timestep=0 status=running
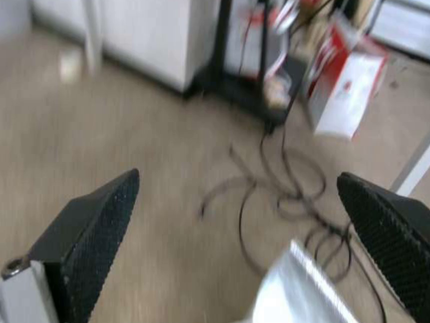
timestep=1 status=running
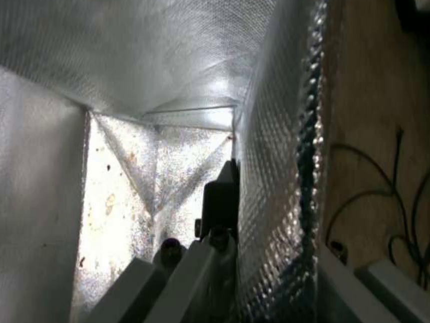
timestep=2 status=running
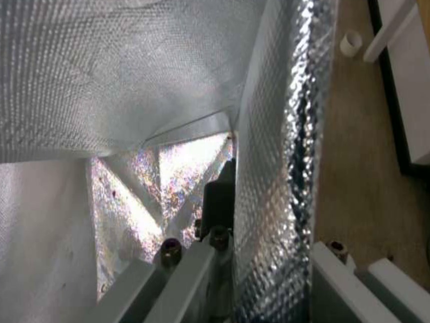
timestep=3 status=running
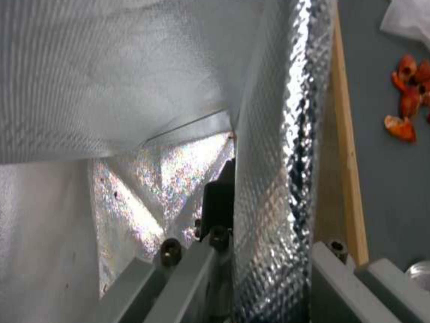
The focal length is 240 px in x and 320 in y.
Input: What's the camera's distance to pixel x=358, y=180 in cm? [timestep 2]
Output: 97.7cm.
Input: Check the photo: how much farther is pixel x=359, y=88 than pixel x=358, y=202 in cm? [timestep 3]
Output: 7.4cm.
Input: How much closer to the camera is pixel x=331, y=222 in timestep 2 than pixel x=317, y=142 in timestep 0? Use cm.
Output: 16.2cm.
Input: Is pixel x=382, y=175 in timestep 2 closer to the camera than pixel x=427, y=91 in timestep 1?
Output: No.
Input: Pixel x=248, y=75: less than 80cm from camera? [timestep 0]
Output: No.
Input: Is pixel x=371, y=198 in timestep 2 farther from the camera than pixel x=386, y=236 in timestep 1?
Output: Yes.
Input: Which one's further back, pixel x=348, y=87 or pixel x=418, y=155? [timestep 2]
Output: Pixel x=348, y=87.
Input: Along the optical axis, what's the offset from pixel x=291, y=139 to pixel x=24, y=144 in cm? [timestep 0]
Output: -29.1cm.
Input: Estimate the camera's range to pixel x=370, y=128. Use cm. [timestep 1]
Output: 67.2cm.
